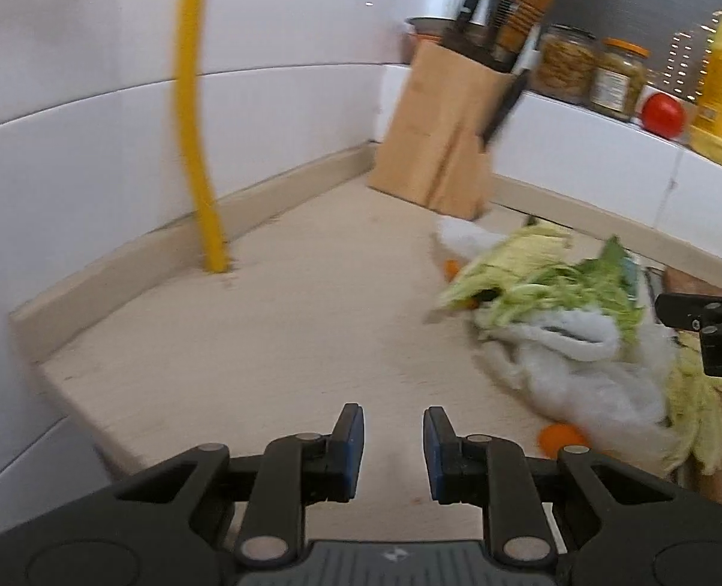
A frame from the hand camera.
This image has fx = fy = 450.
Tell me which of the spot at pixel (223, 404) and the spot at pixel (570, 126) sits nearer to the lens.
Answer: The spot at pixel (223, 404).
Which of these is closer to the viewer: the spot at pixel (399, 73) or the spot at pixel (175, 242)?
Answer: The spot at pixel (175, 242).
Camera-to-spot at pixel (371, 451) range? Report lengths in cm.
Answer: Roughly 25.1 centimeters.
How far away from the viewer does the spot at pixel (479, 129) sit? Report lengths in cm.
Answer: Roughly 49.6 centimeters.
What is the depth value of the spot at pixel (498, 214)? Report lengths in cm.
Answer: Roughly 58.7 centimeters.
